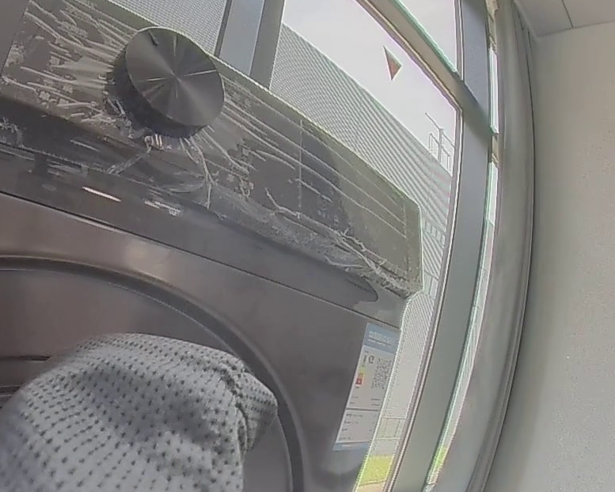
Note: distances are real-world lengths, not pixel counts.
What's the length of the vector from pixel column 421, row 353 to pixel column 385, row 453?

~0.49 meters

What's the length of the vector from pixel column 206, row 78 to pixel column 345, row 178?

~0.15 meters

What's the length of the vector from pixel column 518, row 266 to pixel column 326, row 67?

~1.43 meters

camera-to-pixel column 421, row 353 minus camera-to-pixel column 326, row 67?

~0.58 meters

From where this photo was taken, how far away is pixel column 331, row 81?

~1.43 meters

